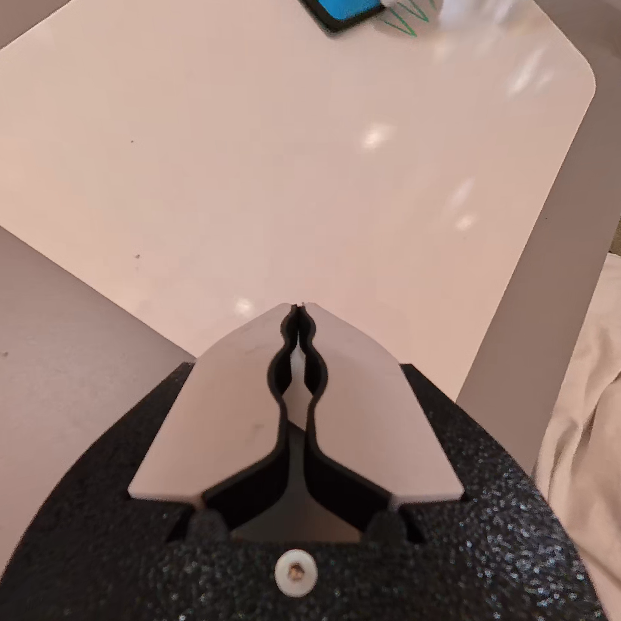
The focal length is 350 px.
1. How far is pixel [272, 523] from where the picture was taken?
approx. 12.7 centimeters
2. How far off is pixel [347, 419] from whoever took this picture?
approx. 7.7 centimeters
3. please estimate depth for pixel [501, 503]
approx. 6.1 centimeters
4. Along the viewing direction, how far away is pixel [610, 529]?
approx. 21.5 centimeters
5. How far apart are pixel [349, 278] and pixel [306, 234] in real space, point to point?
approx. 2.8 centimeters
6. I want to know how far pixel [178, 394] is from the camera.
approx. 8.2 centimeters
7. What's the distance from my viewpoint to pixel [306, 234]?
approx. 15.9 centimeters
